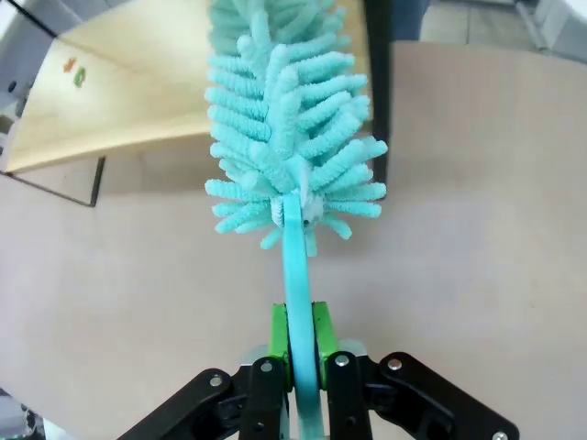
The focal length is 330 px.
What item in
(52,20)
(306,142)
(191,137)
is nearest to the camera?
(306,142)

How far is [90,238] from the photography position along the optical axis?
41.6cm

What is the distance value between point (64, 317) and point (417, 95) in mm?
577

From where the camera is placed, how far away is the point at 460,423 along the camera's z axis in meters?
0.070

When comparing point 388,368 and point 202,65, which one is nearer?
point 388,368

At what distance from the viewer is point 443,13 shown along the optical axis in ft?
4.399

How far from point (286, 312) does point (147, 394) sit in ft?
1.109

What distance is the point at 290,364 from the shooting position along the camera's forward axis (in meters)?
0.112

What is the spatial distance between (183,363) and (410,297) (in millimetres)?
263

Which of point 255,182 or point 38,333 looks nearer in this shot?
point 255,182

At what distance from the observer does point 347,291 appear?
1.063 feet

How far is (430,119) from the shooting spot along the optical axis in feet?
1.112

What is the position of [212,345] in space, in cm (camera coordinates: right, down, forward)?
(-9.0, 13.3, 34.5)

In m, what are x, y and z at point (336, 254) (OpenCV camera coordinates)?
(0.044, 0.029, 0.334)

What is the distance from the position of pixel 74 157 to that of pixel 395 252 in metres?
0.318

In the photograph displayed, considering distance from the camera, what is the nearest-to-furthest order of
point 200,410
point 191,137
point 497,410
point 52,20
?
point 200,410 < point 191,137 < point 497,410 < point 52,20

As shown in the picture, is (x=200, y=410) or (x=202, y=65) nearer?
(x=200, y=410)

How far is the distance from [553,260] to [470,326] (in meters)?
0.122

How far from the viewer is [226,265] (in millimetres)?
359

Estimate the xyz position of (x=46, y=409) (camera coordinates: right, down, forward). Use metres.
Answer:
(-0.423, 0.315, 0.384)

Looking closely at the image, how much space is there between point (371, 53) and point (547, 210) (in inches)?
11.93

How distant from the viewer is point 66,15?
4.187ft

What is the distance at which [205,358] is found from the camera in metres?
0.343
